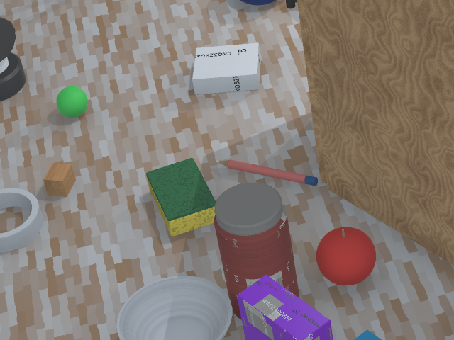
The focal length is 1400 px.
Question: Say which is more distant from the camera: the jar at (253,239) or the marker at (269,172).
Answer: The marker lies farther out.

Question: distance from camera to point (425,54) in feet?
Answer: Somewhere near 4.7 ft.

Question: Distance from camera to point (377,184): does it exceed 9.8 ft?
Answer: no

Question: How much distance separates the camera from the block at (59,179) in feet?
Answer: 5.8 ft, roughly.

